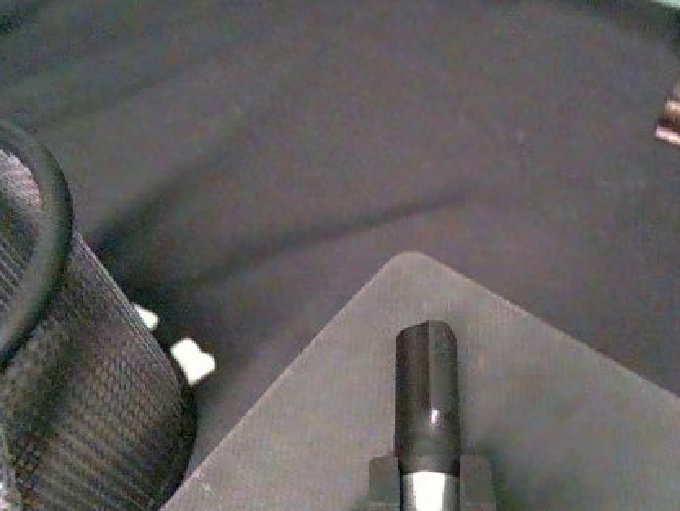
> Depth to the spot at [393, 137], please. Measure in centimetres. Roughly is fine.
28 cm
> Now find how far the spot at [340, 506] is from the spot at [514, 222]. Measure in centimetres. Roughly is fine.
12 cm
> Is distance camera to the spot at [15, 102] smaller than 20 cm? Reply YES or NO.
NO
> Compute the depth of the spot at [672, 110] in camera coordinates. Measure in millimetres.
253 mm
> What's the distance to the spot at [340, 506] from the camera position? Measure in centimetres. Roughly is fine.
18 cm
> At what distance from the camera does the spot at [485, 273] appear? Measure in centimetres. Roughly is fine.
23 cm
